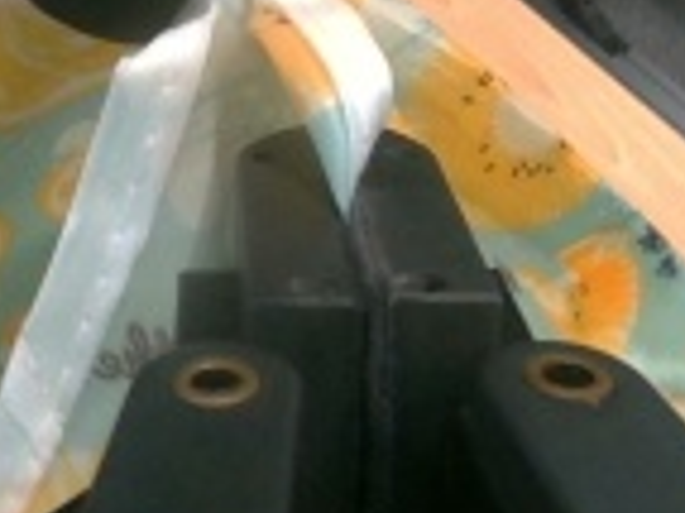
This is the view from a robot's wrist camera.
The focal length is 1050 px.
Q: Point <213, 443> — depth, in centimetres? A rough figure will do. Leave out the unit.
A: 6
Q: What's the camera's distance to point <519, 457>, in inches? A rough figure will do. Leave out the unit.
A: 3
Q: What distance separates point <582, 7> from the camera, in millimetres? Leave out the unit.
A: 1543
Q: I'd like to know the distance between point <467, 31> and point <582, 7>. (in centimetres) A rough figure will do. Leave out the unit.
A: 101
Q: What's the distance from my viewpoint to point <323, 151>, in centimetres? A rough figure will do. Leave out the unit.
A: 10
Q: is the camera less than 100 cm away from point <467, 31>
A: Yep.
